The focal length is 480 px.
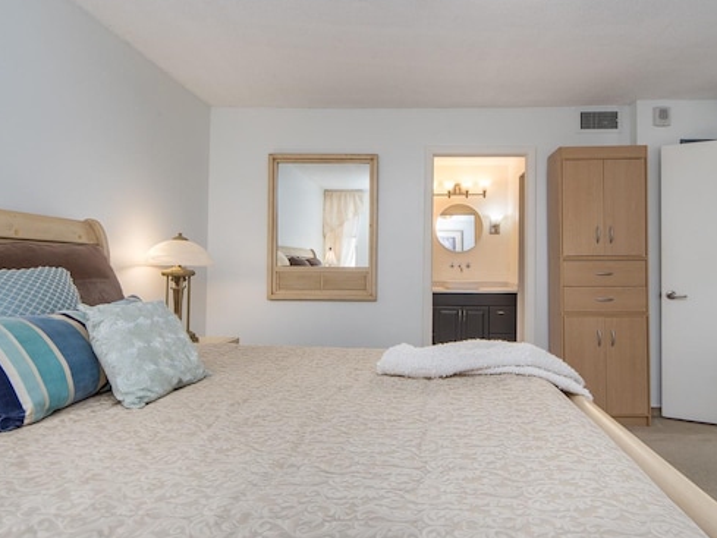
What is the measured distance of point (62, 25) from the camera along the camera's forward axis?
236cm

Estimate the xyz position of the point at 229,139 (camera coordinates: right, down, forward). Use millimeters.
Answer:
(-1099, -1104, 4095)

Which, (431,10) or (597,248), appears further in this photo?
(597,248)

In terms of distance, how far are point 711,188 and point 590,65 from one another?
4.44 ft

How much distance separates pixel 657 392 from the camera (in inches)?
145

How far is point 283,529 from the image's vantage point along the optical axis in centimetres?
70

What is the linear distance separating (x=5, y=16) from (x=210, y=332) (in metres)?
2.65

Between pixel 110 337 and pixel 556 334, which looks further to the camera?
pixel 556 334

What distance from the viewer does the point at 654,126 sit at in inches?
145

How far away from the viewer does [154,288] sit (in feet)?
10.9

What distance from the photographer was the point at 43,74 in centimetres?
225

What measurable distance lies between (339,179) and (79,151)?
78.2 inches

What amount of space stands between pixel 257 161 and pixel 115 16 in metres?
1.62

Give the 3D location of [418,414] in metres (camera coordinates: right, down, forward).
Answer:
(0.16, 0.38, 1.27)

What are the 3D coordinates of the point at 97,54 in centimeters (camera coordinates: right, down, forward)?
(-142, -117, 262)

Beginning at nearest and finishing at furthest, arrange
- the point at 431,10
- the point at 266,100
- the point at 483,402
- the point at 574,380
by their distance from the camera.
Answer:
the point at 483,402
the point at 574,380
the point at 431,10
the point at 266,100

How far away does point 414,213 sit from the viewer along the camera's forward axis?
3974 mm

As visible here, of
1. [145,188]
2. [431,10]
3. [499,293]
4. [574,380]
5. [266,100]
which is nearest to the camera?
[574,380]

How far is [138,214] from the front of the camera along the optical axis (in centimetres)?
305

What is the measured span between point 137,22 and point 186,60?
50 cm

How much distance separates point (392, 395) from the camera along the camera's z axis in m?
1.50

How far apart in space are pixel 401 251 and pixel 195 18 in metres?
2.23

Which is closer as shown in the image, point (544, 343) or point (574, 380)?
point (574, 380)
